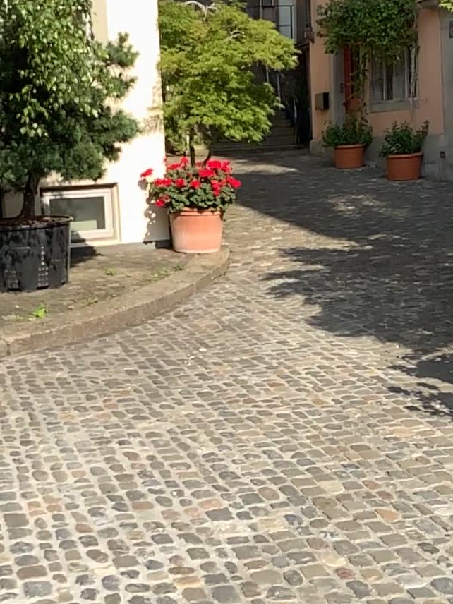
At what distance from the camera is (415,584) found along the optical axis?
3.52 m

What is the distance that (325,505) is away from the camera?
421 centimetres

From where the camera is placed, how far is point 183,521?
161 inches

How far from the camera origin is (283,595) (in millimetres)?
3471

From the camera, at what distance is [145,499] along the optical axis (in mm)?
4331

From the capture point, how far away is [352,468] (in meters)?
4.61
